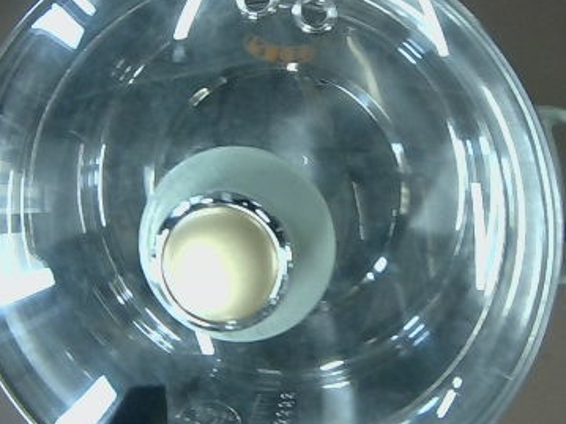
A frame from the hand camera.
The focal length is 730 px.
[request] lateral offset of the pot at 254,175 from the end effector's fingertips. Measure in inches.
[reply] Just about 1.5 in to the left.
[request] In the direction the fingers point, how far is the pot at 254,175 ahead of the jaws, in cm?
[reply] 9.0 cm ahead.
